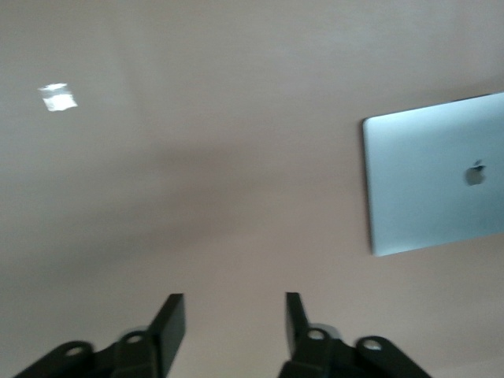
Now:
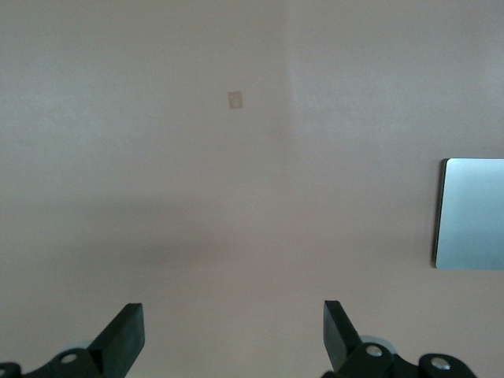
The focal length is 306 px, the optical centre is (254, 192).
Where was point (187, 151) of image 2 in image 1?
[21, 180]
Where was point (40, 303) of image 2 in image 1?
out of view
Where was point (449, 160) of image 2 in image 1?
[367, 121]
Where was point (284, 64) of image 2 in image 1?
[111, 33]
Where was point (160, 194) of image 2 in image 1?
[9, 239]
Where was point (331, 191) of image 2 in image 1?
[224, 191]
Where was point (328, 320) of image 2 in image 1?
on the gripper
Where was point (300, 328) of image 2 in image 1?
[231, 350]
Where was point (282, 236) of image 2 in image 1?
[179, 257]
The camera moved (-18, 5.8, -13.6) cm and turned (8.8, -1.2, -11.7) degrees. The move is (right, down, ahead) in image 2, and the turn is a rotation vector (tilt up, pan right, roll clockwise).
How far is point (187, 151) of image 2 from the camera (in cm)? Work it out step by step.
Same point in image 1: (21, 180)
Lens distortion: small
Corrected for the turn = (21, 180) rotated by (-8.8, 1.2, 11.7) degrees = (35, 181)
Shift in x = 35 - 187 = -152 px
Pixels from centre = 35 - 254 = -219 px
Depth = (focal length * move right - pixels from centre * move ahead) / shift = (306 * (-18) - (-219) * (-13.6)) / (-152) = (-5508 - 2978.4) / (-152) = -8486.4 / (-152) = 55.8 cm
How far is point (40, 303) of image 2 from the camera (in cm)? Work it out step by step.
Same point in image 1: out of view, so can't triangulate
Estimated depth ~ 60.0 cm
